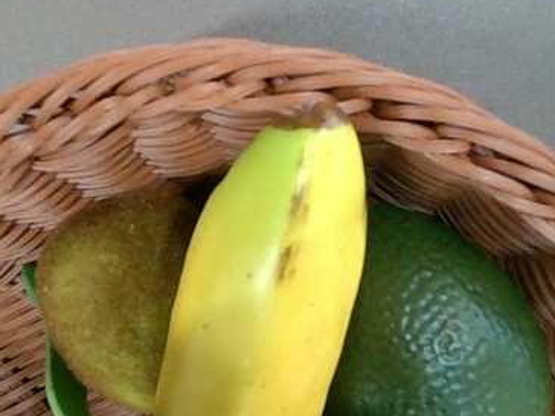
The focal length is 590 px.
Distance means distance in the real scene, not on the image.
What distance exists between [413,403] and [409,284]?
0.093 feet

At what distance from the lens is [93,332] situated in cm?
15.3

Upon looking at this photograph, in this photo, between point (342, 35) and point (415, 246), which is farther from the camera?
point (342, 35)

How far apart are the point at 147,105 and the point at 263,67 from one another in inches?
1.02

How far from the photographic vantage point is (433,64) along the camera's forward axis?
7.49 inches

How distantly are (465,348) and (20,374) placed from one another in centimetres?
15.8

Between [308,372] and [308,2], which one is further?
[308,2]

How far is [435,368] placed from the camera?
0.14m

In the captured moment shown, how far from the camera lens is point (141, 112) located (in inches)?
5.01

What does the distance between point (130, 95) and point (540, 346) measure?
114 mm

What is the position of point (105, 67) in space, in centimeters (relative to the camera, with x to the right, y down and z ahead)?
(-3.7, -3.0, 12.8)

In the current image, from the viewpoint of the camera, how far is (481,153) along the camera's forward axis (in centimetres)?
12.7

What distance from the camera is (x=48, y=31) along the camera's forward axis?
0.19 metres

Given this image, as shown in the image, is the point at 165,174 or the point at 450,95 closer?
the point at 450,95

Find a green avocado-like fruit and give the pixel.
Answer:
[441, 355]

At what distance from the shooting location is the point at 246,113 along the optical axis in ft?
0.42

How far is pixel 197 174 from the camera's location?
158mm

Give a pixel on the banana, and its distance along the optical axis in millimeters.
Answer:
[258, 339], 119 millimeters

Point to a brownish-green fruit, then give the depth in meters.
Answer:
(115, 285), 0.151 meters

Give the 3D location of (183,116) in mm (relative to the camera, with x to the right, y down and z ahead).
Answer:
(-21, -20, 134)
